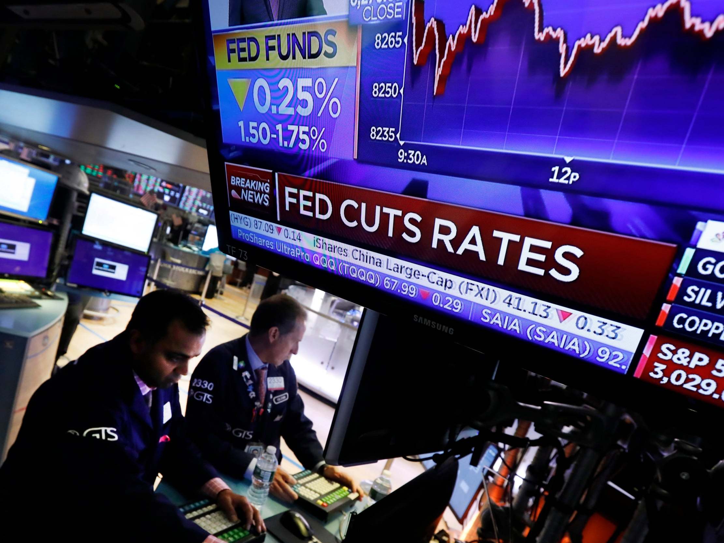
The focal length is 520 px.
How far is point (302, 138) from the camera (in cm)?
94.3
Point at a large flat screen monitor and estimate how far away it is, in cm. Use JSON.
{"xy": [108, 268], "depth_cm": 310.9}
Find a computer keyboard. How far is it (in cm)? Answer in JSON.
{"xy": [321, 493], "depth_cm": 161.2}
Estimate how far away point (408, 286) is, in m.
0.875
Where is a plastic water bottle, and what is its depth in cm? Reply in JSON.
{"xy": [263, 478], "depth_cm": 150.9}
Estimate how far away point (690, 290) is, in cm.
67.7
